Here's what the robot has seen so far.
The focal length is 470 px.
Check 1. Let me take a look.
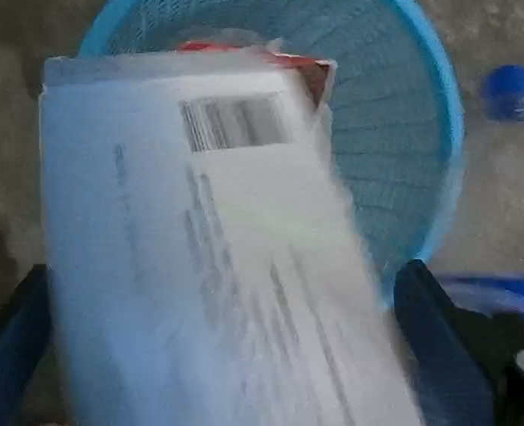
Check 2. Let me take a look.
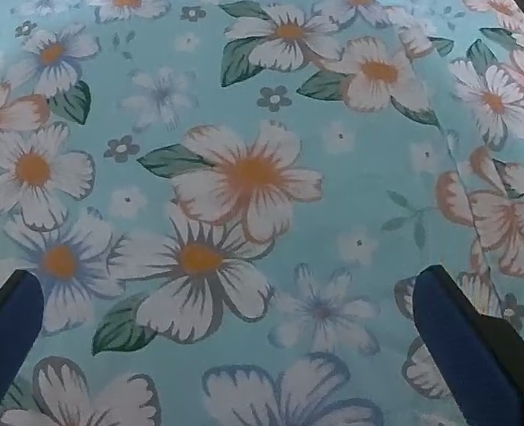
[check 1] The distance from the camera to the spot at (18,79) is 389mm.
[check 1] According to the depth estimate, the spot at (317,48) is 343mm from the camera.
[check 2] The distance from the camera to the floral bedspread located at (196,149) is 238mm.
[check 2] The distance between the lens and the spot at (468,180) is 237mm.
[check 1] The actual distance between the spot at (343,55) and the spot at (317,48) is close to 23mm.
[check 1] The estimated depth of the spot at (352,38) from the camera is 312mm.
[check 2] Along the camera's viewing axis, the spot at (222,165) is 234mm out.
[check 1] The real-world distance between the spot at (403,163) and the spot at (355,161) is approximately 48mm.
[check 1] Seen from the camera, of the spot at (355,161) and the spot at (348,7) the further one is the spot at (355,161).
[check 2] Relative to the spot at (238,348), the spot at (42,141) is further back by 48mm.
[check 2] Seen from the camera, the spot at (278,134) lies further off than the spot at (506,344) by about 163mm.
